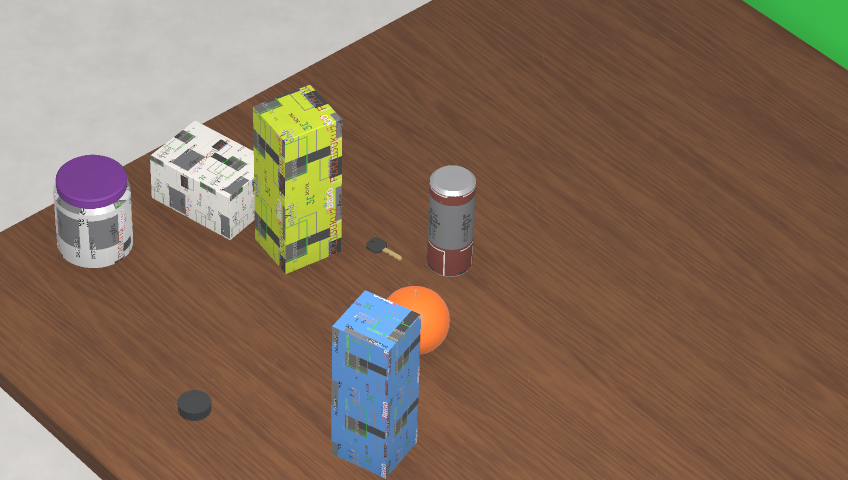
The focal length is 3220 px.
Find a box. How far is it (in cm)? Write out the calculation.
Location: (375, 383)
Endpoints: (332, 383), (418, 385)
Size in pixels = √((418 - 332)² + (385 - 383)²) = 86 px
Physical size ≈ 9.5 cm
Depth = focal length × physical size / size in pixels = 3220 × 9.5 / 86 = 355.7 cm
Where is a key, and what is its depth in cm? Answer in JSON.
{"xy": [380, 246], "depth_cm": 379.2}
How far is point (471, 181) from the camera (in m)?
3.683
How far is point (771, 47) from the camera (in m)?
4.088
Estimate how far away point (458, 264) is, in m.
3.744
